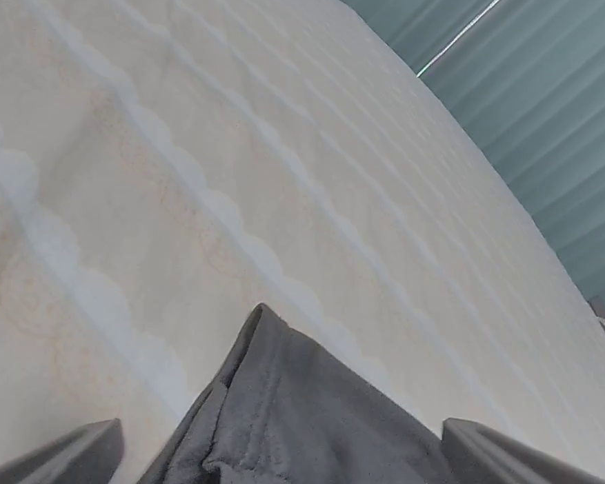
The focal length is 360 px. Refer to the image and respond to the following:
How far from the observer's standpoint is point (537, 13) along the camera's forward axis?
3.582 feet

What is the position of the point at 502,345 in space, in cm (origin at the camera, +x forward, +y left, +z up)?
(31.2, -19.2, -9.7)

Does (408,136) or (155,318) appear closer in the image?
(155,318)

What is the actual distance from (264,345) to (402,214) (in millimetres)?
206

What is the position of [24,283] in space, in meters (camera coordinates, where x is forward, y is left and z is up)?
(0.092, 0.086, -0.013)

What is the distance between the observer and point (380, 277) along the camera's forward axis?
22.7 cm

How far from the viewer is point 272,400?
124mm

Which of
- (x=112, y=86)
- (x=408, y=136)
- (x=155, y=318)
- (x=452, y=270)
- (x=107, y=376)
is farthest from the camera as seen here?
(x=408, y=136)

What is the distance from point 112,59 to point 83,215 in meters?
0.11

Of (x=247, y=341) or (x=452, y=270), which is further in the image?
(x=452, y=270)

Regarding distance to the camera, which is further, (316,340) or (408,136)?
(408,136)

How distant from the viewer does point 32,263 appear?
97 mm

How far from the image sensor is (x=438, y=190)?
0.43 m

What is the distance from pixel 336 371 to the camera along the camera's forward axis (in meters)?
0.15

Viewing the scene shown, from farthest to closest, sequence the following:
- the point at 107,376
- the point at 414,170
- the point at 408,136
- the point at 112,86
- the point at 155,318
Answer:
the point at 408,136, the point at 414,170, the point at 112,86, the point at 155,318, the point at 107,376

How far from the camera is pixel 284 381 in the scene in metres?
0.13

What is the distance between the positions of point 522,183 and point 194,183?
1581 millimetres

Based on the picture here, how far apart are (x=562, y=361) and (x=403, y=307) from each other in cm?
42.3

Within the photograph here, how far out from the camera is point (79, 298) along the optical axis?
10.2 centimetres

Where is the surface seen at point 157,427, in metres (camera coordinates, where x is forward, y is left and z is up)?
(0.098, 0.044, -0.058)

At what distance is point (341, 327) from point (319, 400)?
47 millimetres

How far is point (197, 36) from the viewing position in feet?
0.82

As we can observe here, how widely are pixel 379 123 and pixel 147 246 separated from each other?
14.10 inches
